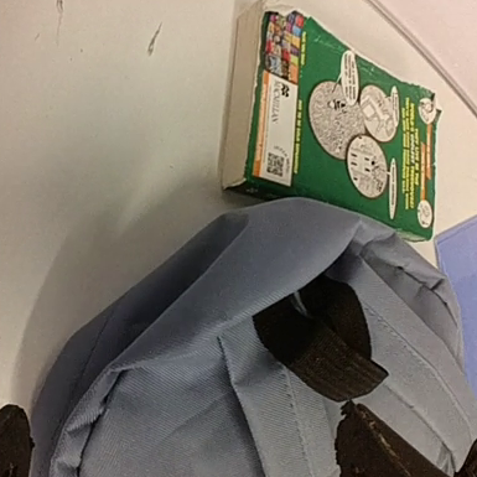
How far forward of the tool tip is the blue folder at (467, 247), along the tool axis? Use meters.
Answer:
Roughly 0.265 m.
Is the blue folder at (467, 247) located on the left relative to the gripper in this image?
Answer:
No.
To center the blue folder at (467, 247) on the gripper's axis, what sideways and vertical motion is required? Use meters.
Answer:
Right: 0.292 m, down: 0.106 m.
